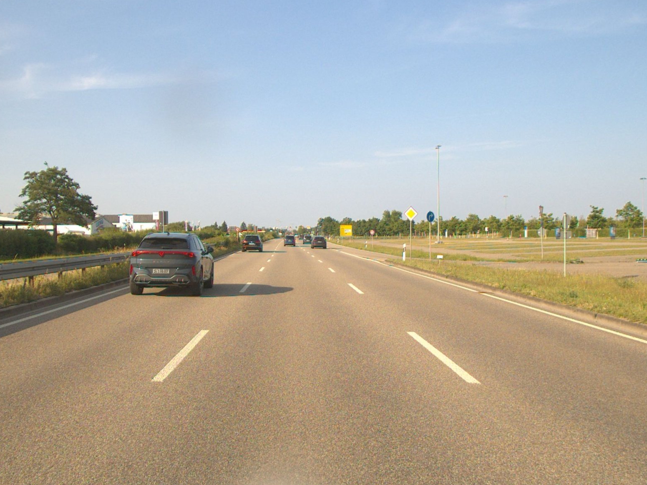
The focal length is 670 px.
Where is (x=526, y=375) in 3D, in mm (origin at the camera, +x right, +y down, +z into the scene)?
(2312, 1447, 7751)

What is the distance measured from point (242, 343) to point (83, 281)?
957cm

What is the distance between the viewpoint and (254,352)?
903 centimetres

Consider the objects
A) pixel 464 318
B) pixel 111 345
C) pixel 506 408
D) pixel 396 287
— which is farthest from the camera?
pixel 396 287

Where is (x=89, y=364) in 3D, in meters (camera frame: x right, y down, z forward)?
(-2.80, 1.39, 7.97)

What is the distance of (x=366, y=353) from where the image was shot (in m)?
8.99

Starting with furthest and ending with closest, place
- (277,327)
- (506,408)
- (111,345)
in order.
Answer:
(277,327) → (111,345) → (506,408)

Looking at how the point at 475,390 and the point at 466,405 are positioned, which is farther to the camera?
the point at 475,390

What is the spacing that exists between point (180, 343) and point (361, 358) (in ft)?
8.87

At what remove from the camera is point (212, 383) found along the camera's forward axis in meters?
6.96

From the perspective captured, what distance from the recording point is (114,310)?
13668 millimetres

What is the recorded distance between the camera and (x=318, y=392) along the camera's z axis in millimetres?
6627

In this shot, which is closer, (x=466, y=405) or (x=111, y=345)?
(x=466, y=405)

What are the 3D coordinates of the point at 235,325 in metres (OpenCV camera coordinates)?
(-1.53, 1.37, 11.66)

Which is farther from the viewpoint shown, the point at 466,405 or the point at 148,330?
the point at 148,330

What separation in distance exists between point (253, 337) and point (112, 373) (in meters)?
3.18

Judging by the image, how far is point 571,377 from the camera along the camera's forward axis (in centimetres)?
764

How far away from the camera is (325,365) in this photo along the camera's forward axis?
8011mm

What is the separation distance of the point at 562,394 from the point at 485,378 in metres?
0.98

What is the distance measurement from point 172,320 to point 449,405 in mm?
7129

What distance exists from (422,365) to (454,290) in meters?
12.0

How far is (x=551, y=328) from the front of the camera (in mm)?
11826

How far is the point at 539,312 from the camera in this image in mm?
14301
